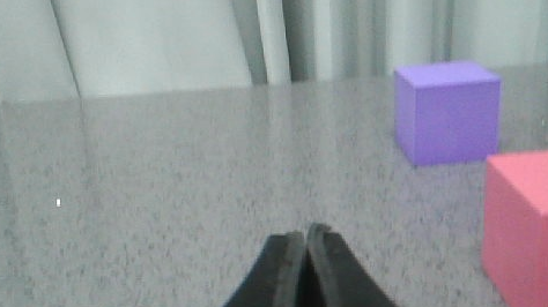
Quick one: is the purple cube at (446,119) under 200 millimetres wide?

Yep

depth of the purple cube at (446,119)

0.398 metres

